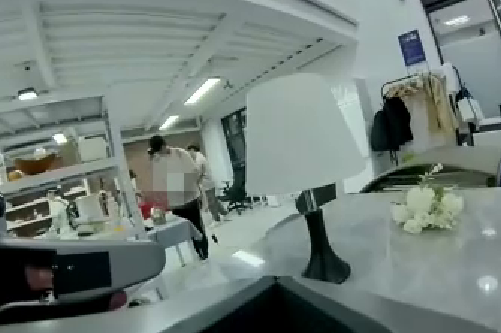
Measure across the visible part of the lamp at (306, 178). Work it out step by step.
Real size ~ 15.3 cm
Edges: (247, 178), (343, 178)
Apparent size = 343 - 247 = 96 px
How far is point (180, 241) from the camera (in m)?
2.152
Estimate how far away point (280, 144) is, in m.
0.337
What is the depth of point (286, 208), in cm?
450.2
